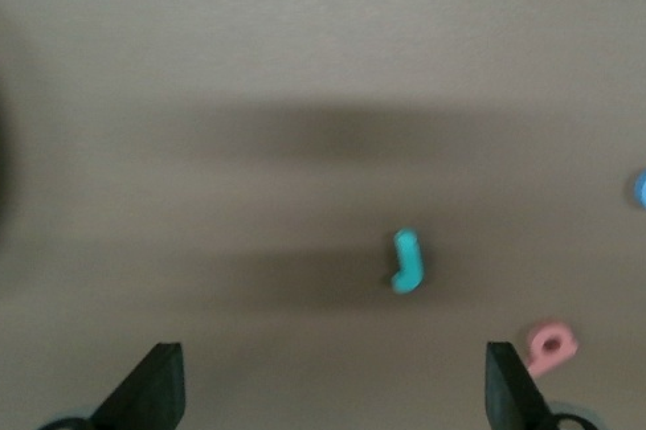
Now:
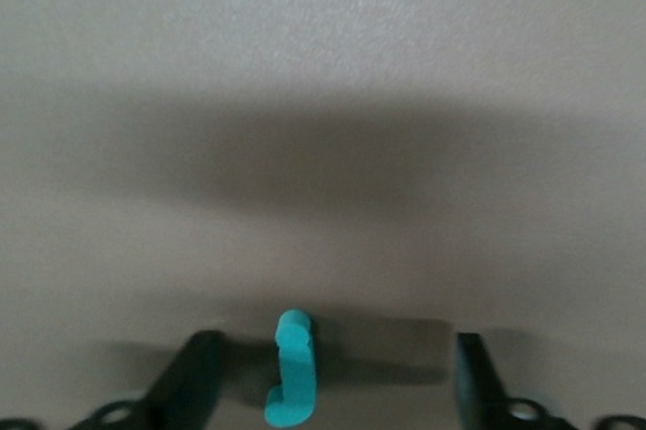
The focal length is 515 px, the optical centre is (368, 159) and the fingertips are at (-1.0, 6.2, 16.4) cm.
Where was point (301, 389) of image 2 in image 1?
[413, 269]
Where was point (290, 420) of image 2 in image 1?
[412, 284]
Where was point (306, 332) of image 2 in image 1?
[413, 238]
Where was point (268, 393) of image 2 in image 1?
[392, 276]
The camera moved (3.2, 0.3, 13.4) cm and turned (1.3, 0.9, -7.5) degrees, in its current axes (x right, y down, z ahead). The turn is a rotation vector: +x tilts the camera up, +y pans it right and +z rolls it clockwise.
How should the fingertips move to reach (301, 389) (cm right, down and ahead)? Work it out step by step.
Match in image 1: (413, 269)
Lens distortion: small
Corrected for the turn = (413, 269) rotated by (-1.3, -0.9, 7.5) degrees = (390, 286)
Shift in y = 286 - 389 = -103 px
Pixels from centre = 286 - 159 = 127 px
Depth = (focal length * move down - pixels from centre * move ahead) / shift = (515 * 0.3 - 127 * 13.4) / (-103) = (154.5 - 1701.8) / (-103) = -1547.3 / (-103) = 15.0 cm
Right of the camera = (x - centre x) * depth / focal length = (301 - 368) * 15.0 / 515 = -2.0 cm
Down from the camera = (y - centre y) * depth / focal length = (389 - 159) * 15.0 / 515 = 6.7 cm
From the fingertips = (right, down, depth) - fingertips = (-2.0, 6.7, 15.0) - (-1.0, 6.2, 16.4) = (-1.0, 0.5, -1.4) cm
Between the fingers? yes
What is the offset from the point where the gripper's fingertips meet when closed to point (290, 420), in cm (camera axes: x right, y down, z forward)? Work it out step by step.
Match in image 1: (412, 284)
Lens distortion: small
Corrected for the turn = (412, 284) rotated by (-1.3, -0.9, 7.5) degrees = (387, 300)
Shift in y = 300 - 420 = -120 px
Pixels from centre = 300 - 159 = 141 px
Depth = (focal length * move down - pixels from centre * move ahead) / shift = (515 * 0.3 - 141 * 13.4) / (-120) = (154.5 - 1889.4) / (-120) = -1734.9 / (-120) = 14.5 cm
Right of the camera = (x - centre x) * depth / focal length = (290 - 368) * 14.5 / 515 = -2.2 cm
Down from the camera = (y - centre y) * depth / focal length = (420 - 159) * 14.5 / 515 = 7.3 cm
From the fingertips = (right, down, depth) - fingertips = (-2.2, 7.3, 14.5) - (-1.0, 6.2, 16.4) = (-1.2, 1.1, -1.9) cm
Between the fingers? yes
